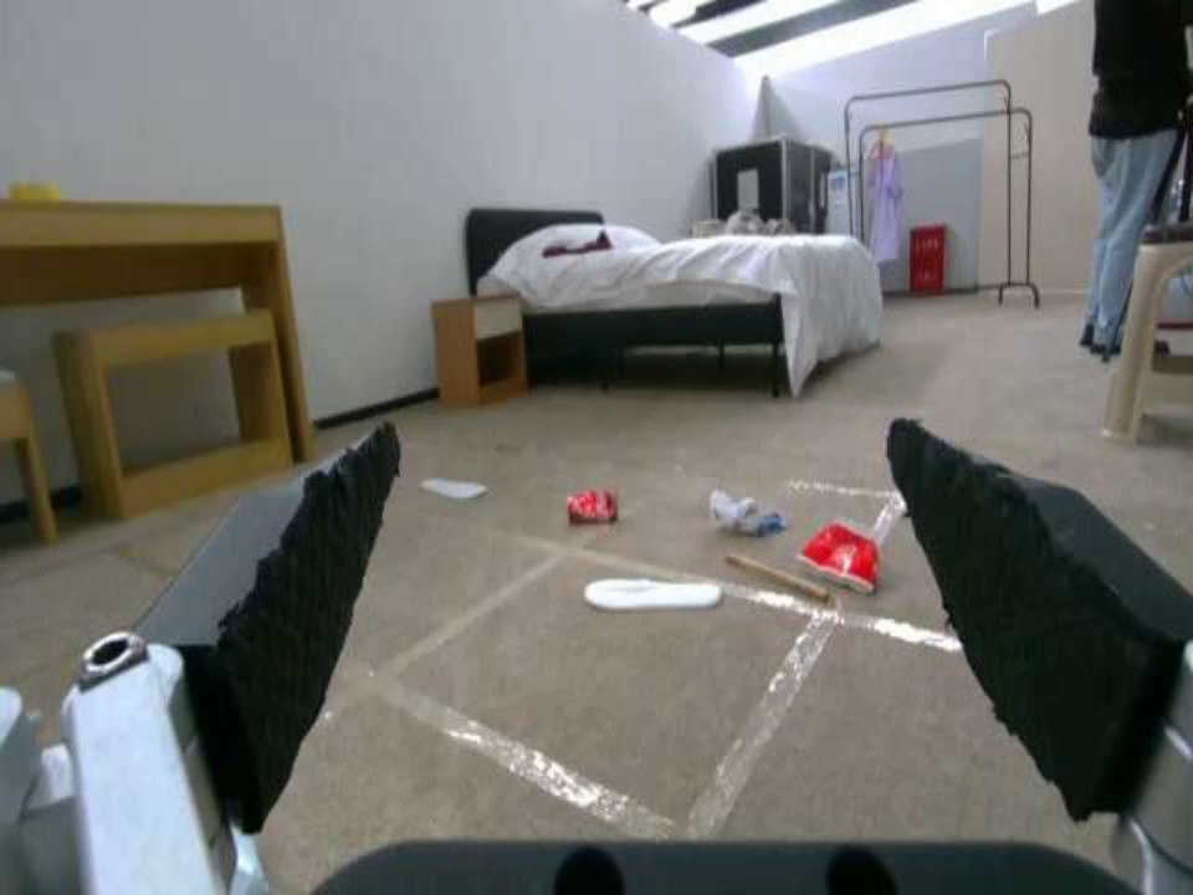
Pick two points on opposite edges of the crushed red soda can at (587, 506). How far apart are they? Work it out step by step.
True span ~ 13.4 cm
Endpoints: (567, 506), (617, 506)
Span in the image = 617 - 567 = 50 px
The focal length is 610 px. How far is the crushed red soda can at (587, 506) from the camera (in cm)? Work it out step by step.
Depth = focal length * true span / span in the image = 610 * 13.4 / 50 = 163.5 cm
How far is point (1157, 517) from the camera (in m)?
1.320
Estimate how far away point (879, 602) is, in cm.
111.3
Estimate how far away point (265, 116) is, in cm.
281.9
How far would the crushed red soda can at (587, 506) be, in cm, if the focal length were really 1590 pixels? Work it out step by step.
Depth = focal length * true span / span in the image = 1590 * 13.4 / 50 = 426.1 cm
